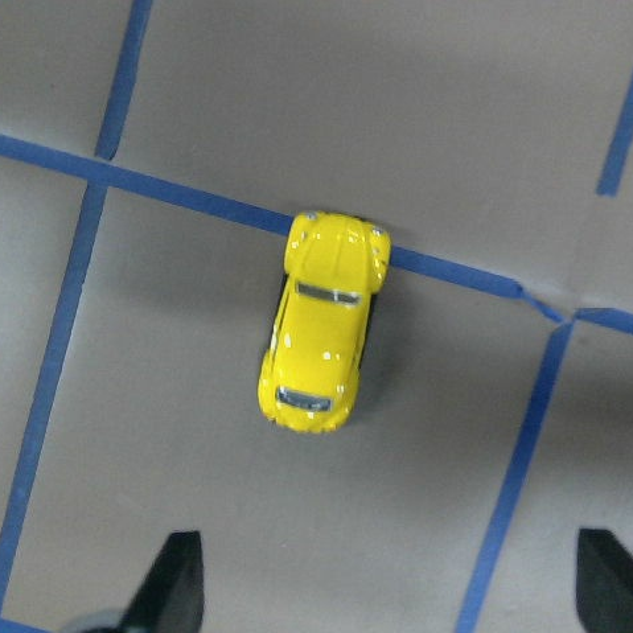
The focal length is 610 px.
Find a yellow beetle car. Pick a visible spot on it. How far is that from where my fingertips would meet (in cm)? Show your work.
Where the fingertips would meet: at (391, 537), depth: about 16.0 cm
Yellow beetle car: at (336, 253), depth: about 27.9 cm
Ahead = object depth - fingertip depth = 27.9 - 16.0 = 11.9 cm
Right of the fingertips: about -1.7 cm
Down from the fingertips: about -8.7 cm
Total distance = sqrt(ahead^2 + right^2 + down^2) = sqrt(11.9^2 + (-1.7)^2 + (-8.7)^2) = 14.8 cm
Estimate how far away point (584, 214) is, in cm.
30.1
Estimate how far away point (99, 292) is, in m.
0.302
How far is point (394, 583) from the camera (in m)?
0.317
